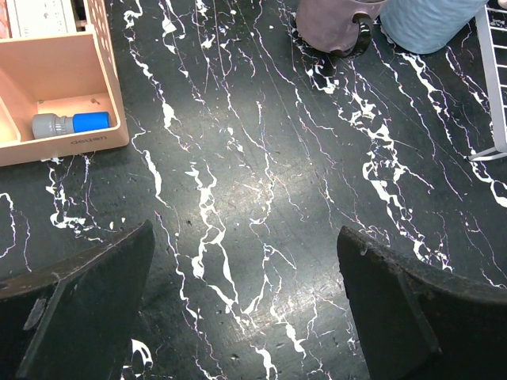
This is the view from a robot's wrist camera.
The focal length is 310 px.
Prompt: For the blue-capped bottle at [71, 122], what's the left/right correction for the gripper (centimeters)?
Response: From here, 16.1 cm left.

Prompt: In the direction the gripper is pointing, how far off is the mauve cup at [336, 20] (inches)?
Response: Around 10.3 in forward.

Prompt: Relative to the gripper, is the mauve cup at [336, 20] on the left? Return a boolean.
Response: False

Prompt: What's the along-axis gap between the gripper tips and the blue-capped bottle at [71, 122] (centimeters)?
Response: Close to 14.8 cm.

